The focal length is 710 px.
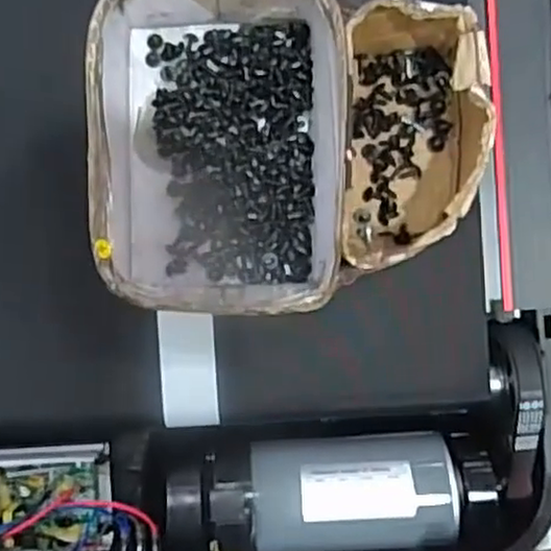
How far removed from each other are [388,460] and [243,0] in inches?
11.86

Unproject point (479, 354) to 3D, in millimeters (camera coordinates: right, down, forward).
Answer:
(130, 50, 464)

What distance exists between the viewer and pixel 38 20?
0.557 meters

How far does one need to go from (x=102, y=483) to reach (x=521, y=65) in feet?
1.312

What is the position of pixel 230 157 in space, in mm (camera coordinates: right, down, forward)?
(-29, -75, 443)

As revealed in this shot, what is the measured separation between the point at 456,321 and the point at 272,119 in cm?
17.7

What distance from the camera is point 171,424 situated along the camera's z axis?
45.6 cm

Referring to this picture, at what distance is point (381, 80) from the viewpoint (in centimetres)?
44.2

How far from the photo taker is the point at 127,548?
0.486 m

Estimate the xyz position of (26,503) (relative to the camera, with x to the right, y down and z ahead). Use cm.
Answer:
(-17.0, 15.5, 47.7)

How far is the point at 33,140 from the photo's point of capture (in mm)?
546

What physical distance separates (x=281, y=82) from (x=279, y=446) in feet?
0.791

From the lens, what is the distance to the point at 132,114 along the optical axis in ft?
1.442

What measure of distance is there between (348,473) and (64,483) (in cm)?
19.3

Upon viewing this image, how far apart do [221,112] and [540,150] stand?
20.4 cm

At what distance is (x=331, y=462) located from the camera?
1.537 ft

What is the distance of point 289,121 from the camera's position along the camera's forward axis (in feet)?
1.451

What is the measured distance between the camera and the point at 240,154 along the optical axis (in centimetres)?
44.3
